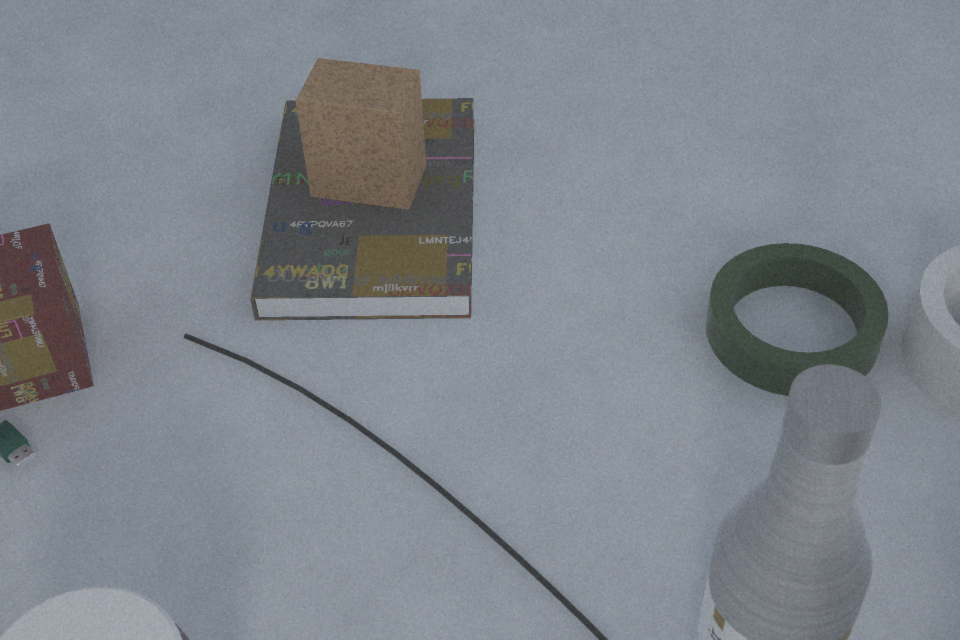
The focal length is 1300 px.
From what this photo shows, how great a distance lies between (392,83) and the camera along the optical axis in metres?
0.78

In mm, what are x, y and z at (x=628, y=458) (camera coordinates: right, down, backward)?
(81, 75, -706)

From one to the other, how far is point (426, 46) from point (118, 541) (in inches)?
18.18

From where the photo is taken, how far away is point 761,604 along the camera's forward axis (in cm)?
48.3

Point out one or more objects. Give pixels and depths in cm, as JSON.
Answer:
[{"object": "bottle", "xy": [799, 523], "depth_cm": 46.2}, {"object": "box", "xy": [362, 132], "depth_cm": 78.0}]

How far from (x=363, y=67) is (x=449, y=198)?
9.8 centimetres

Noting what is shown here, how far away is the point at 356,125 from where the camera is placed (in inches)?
30.61

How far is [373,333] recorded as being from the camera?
0.77 m

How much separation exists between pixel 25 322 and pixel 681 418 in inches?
14.26

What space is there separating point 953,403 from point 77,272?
0.53 m

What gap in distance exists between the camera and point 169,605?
25.59 inches

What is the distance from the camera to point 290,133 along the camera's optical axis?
34.45 inches

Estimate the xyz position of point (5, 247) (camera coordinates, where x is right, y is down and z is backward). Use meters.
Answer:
(-0.268, -0.041, -0.734)

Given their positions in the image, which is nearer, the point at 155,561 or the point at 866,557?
the point at 866,557

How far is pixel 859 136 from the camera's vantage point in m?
0.89

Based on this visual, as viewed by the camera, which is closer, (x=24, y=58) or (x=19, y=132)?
(x=19, y=132)

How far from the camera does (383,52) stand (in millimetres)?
970

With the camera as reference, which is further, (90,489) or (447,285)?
(447,285)
